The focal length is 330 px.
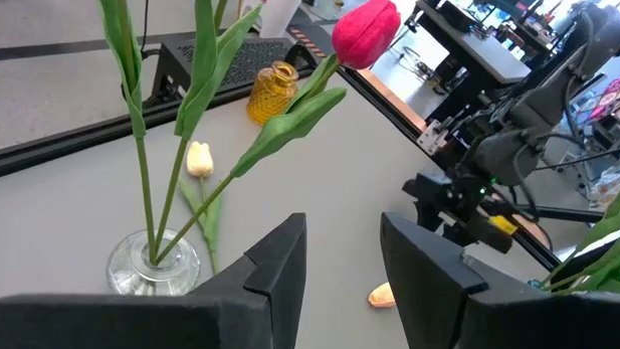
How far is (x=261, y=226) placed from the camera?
0.440 m

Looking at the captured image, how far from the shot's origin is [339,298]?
0.430 metres

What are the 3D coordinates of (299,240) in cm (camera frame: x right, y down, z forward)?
(-0.3, 1.7, 8.5)

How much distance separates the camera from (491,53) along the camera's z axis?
121.4 cm

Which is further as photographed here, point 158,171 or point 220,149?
point 220,149

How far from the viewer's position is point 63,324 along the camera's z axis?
0.117 ft

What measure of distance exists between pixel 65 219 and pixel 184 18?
2.222 m

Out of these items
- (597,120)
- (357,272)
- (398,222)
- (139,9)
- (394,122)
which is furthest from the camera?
(597,120)

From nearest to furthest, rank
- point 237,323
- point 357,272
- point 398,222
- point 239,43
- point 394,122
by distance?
point 237,323
point 398,222
point 239,43
point 357,272
point 394,122

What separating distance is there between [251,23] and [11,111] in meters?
1.508

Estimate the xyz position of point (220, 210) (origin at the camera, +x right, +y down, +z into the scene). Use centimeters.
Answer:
(-11.5, 4.7, 41.9)

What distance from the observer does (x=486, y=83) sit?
3.587ft

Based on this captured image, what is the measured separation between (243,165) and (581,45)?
0.549 m

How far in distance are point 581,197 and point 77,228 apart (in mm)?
4451

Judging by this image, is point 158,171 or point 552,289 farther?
point 552,289

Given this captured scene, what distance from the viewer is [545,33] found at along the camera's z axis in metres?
2.862

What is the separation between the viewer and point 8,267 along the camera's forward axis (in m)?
0.281

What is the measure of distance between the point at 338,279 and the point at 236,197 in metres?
0.179

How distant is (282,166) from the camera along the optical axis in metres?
0.526

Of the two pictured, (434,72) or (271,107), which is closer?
(271,107)

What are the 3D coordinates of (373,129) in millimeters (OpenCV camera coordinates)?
(141, -101, 729)

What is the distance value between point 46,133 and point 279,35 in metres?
1.768

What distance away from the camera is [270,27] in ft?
7.973
